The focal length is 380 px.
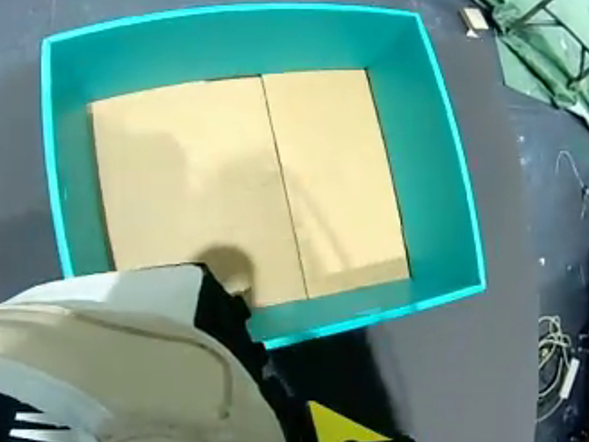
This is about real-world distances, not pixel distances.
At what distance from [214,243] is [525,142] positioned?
1794mm

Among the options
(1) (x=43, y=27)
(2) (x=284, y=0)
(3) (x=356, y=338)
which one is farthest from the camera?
(2) (x=284, y=0)

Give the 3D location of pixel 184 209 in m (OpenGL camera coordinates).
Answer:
(-0.120, 0.014, -0.406)

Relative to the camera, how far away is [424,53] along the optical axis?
36.2 cm

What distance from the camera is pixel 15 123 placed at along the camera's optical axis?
363mm

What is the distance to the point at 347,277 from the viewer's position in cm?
44.8

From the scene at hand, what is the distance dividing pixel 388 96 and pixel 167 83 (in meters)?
0.264

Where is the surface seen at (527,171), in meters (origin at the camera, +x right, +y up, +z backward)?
(1.137, 0.274, -1.614)

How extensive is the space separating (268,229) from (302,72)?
20.2 centimetres

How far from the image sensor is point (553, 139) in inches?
67.41

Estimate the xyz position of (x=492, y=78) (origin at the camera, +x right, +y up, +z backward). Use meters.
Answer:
(0.343, 0.256, -0.566)

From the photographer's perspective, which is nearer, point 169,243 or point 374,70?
point 169,243

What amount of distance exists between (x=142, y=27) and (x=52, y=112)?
10.8 cm

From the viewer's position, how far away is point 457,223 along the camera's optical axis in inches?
14.65

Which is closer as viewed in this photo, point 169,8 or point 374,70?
point 374,70

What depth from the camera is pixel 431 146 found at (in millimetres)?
391

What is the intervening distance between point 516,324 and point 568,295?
1.594 m

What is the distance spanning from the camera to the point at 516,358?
0.531 meters

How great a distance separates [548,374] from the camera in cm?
155.9

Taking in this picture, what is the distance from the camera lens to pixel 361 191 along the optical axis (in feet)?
1.523

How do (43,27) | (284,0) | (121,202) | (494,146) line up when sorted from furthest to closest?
(284,0), (43,27), (494,146), (121,202)

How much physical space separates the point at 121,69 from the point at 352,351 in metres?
0.420

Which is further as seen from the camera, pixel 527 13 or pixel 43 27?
pixel 527 13
